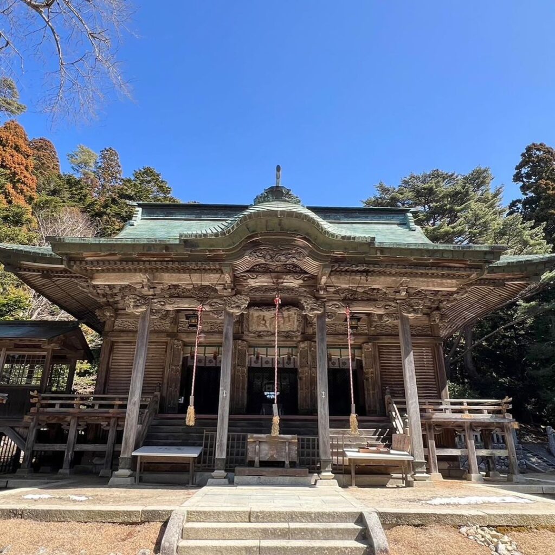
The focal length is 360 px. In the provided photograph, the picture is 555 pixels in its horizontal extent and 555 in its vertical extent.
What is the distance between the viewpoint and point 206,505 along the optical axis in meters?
5.25

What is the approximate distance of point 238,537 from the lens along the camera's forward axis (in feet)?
15.1

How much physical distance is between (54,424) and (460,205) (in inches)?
1087

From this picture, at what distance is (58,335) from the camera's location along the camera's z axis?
11961 mm

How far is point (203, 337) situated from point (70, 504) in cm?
740

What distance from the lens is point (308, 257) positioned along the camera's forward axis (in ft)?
28.2

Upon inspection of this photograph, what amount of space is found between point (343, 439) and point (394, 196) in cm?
2505

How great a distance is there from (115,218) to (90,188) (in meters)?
10.6

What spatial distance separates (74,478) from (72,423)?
1357 mm

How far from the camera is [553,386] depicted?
20.6m

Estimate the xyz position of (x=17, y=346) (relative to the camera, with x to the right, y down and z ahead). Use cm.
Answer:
(-881, 232, 1232)

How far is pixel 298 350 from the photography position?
41.6ft

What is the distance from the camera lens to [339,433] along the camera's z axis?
33.3ft

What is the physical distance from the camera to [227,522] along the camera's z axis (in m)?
4.87

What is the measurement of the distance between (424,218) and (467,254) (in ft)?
68.6

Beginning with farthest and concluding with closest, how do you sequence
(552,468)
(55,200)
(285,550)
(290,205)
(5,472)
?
1. (55,200)
2. (552,468)
3. (5,472)
4. (290,205)
5. (285,550)

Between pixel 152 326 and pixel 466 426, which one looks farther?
pixel 152 326

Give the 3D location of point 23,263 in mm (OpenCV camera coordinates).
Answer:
(-6439, -364, 9234)

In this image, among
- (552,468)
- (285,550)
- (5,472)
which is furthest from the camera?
(552,468)

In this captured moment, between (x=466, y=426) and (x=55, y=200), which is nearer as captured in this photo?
(x=466, y=426)

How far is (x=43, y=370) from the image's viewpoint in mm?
12195

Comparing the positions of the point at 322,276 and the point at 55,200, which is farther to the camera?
the point at 55,200

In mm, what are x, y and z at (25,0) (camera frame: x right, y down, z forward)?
(-4720, -5198, 6828)
